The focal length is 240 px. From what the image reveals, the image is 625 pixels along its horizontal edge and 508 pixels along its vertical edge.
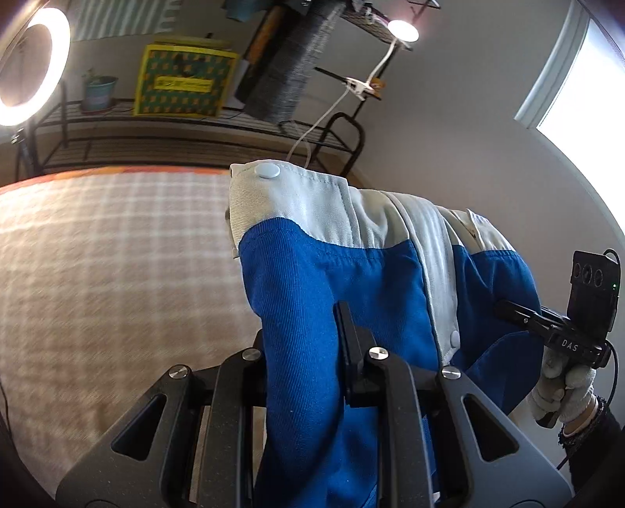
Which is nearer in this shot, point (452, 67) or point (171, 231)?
point (171, 231)

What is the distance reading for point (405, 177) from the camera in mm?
1347

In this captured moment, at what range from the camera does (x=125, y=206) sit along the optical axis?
28.3 centimetres

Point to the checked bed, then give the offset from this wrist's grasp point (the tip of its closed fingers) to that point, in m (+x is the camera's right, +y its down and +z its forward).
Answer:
(117,254), offset (-0.246, -0.027, 0.103)

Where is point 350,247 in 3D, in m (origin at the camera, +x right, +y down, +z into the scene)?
(0.023, 0.000, 0.140)

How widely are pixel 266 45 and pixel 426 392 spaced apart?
97.5cm

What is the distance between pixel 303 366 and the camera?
67mm

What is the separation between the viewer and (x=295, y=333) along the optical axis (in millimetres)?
74

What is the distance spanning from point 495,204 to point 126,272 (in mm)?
1328

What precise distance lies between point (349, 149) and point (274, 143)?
0.454 m

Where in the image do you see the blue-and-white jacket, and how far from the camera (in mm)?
(332,274), 128 mm

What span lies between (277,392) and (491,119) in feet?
4.599

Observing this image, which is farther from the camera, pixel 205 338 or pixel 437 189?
pixel 437 189

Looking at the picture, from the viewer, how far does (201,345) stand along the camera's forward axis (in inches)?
8.93

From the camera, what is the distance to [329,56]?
910 mm

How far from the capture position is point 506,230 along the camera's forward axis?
86.6 centimetres

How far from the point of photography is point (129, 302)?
8.24 inches

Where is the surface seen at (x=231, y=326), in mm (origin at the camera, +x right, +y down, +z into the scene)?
(-92, 91, 257)

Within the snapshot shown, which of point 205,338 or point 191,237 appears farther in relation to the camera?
point 191,237
